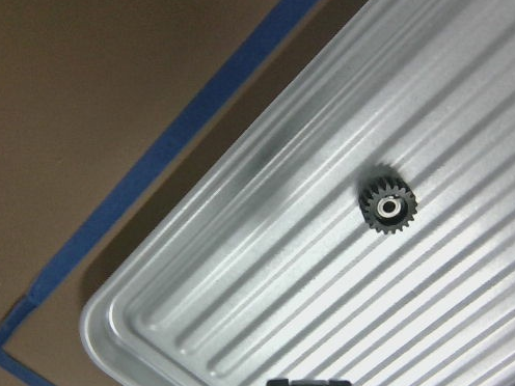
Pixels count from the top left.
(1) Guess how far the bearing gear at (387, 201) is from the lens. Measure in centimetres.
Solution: About 19.3 cm
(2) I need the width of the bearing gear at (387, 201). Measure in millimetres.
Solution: About 21 mm
